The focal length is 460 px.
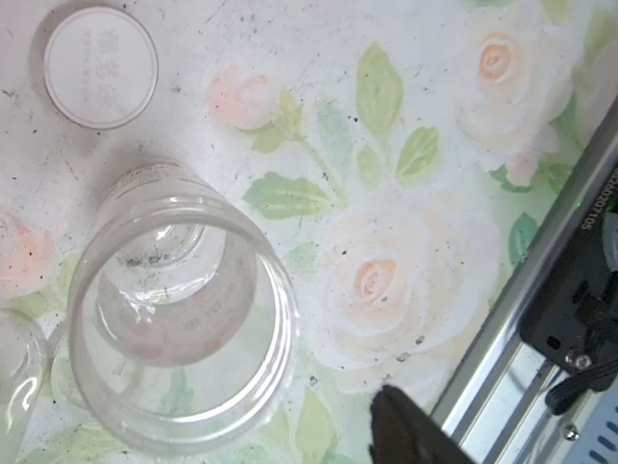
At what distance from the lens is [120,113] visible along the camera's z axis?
9.38 inches

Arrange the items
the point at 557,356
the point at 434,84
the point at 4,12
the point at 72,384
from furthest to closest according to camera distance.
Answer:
the point at 557,356 → the point at 434,84 → the point at 72,384 → the point at 4,12

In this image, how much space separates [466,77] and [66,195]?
0.26 metres

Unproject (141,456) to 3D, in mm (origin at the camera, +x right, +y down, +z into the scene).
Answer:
(-106, 131, 297)

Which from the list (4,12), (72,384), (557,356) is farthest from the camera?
(557,356)

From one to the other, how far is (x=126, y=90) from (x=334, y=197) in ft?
0.47

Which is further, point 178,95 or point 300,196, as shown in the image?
point 300,196

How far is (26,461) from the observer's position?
271mm

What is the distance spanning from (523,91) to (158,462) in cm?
32.4

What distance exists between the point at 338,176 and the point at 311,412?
14.4 cm

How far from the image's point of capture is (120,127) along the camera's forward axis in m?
0.25

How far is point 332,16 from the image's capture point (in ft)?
0.94

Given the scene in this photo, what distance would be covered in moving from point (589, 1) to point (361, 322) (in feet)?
0.81

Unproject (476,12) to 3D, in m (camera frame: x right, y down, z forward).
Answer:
(0.103, -0.133, 0.320)

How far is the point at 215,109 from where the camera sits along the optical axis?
0.891ft

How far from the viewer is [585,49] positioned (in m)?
0.35

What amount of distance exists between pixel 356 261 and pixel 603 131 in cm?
18.7

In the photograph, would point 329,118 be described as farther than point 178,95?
Yes

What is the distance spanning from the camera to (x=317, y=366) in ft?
1.07

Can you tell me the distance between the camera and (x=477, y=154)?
339 millimetres

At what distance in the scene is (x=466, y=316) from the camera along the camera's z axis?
1.178 ft

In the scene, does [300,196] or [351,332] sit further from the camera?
[351,332]

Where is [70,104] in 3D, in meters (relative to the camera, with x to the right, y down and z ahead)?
(-0.129, -0.064, 0.227)
